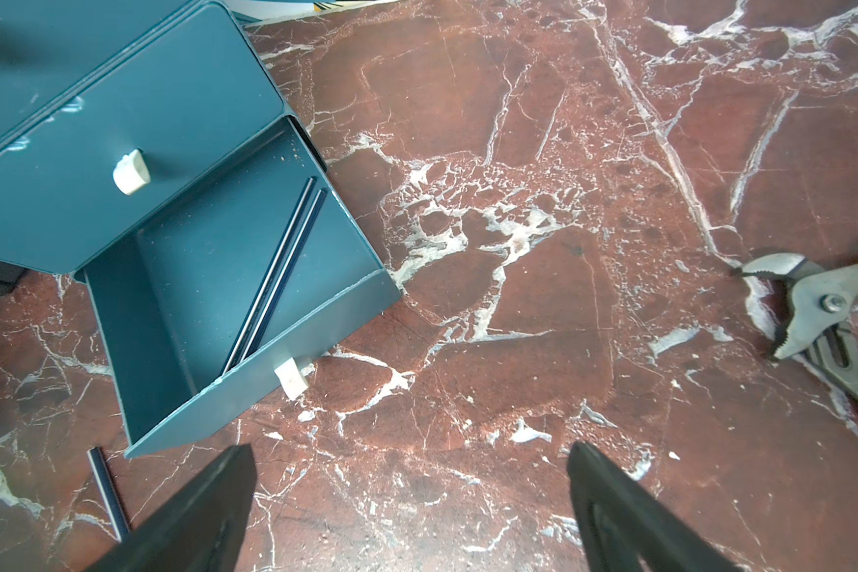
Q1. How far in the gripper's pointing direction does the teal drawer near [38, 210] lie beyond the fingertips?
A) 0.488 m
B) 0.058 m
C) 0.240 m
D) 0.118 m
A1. D)

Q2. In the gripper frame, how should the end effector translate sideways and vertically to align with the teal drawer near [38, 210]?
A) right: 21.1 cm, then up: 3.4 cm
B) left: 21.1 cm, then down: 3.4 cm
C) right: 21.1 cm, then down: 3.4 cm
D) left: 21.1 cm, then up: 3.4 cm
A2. D)

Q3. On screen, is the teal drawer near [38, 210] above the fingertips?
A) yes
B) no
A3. A)

